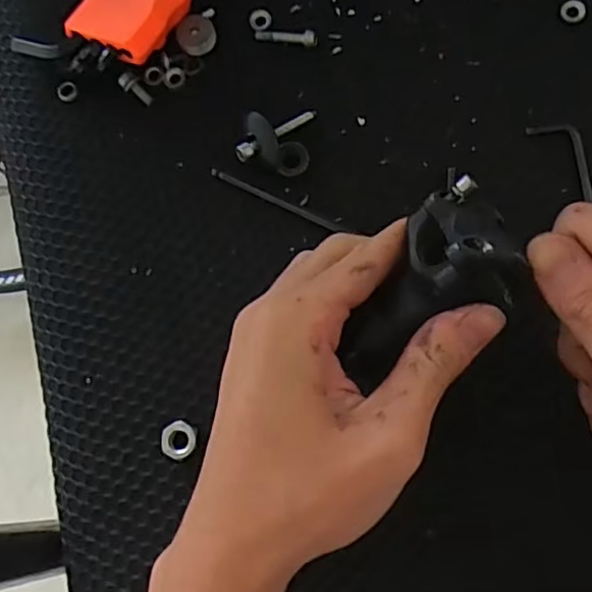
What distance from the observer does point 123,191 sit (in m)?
0.318

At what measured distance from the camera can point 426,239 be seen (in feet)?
0.724

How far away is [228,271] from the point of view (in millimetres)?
308

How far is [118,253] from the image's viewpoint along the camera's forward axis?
31.4cm

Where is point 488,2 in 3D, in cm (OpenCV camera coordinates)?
(10.0, -15.3, 31.4)

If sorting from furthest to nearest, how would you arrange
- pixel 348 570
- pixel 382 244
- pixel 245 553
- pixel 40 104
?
pixel 40 104 > pixel 348 570 > pixel 382 244 > pixel 245 553

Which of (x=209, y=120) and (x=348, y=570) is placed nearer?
(x=348, y=570)

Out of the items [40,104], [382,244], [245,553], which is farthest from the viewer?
[40,104]

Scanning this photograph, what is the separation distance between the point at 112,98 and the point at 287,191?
0.111m

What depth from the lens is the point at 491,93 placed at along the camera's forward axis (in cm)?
30.6

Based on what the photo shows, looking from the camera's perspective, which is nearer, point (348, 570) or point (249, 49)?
point (348, 570)

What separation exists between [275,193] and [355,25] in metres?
0.102

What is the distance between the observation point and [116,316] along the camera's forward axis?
309 mm

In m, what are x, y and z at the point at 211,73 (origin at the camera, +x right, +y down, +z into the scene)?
(-0.046, -0.120, 0.328)

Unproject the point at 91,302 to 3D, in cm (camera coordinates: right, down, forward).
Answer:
(-10.5, 0.3, 31.1)

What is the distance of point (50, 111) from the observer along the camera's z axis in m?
0.337

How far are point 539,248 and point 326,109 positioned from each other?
15.8cm

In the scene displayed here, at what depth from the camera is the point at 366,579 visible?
10.78 inches

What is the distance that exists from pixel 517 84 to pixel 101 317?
0.241 metres

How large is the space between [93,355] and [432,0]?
256 mm

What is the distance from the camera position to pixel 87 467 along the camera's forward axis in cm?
29.9

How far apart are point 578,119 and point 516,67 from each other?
41 mm

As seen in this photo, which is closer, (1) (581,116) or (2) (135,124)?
(1) (581,116)
